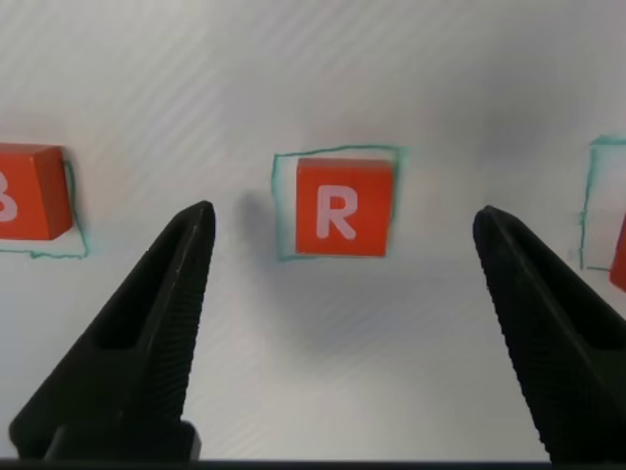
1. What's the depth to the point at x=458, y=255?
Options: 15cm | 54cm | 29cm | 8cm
15cm
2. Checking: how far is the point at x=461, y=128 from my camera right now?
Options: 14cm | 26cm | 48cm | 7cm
14cm
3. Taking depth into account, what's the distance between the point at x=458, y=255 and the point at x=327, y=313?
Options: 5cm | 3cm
5cm
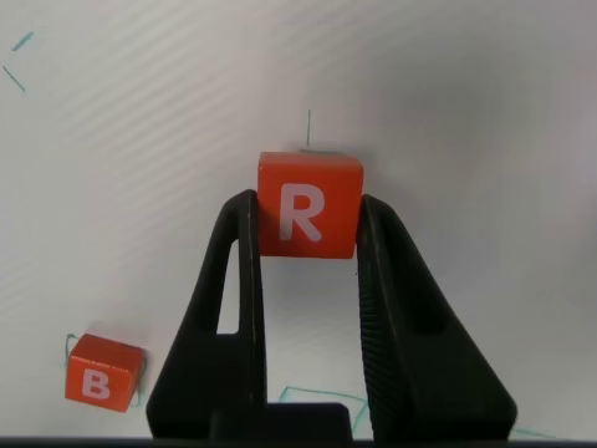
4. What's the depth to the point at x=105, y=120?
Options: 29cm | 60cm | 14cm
14cm
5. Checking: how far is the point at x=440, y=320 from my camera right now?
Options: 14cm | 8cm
8cm
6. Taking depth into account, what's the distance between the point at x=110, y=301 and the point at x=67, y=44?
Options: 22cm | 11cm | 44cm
11cm
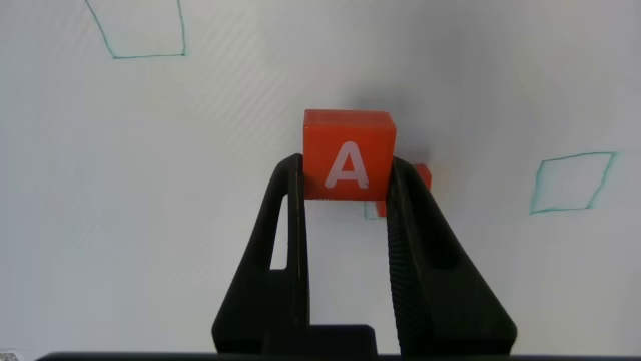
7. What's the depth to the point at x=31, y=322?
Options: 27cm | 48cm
27cm
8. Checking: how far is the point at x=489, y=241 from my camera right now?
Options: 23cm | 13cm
23cm
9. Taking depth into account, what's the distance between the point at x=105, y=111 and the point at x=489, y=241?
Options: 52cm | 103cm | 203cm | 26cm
26cm
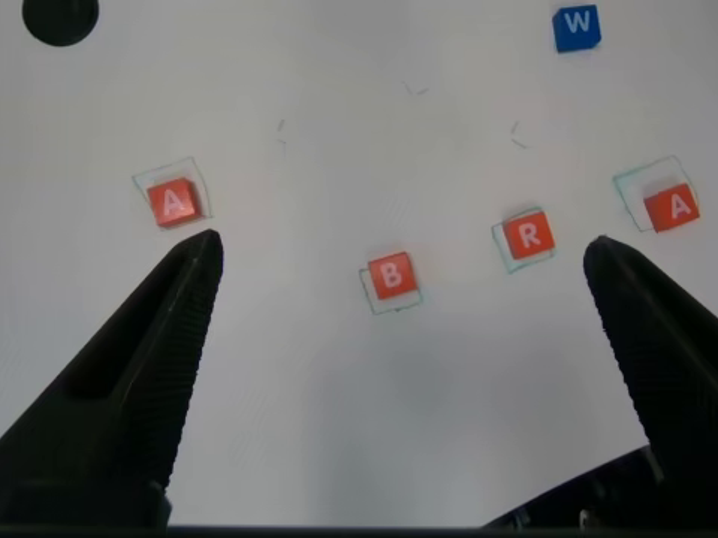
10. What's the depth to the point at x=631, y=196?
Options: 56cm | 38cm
38cm
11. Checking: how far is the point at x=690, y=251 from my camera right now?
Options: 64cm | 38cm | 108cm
38cm
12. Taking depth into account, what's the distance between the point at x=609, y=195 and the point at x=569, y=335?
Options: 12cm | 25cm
12cm
